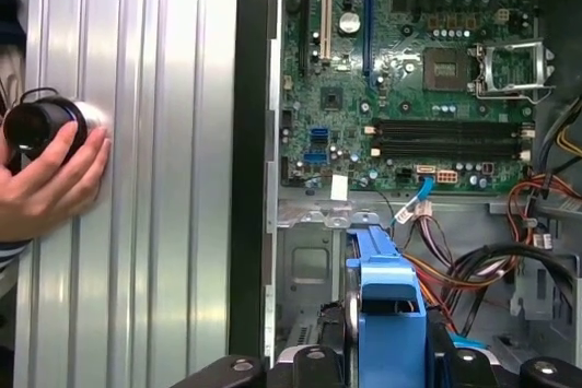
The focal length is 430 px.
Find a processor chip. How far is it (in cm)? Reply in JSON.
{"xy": [445, 72], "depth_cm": 41.8}
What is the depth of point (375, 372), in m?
0.132
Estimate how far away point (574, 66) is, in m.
0.358
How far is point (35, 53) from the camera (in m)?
0.432
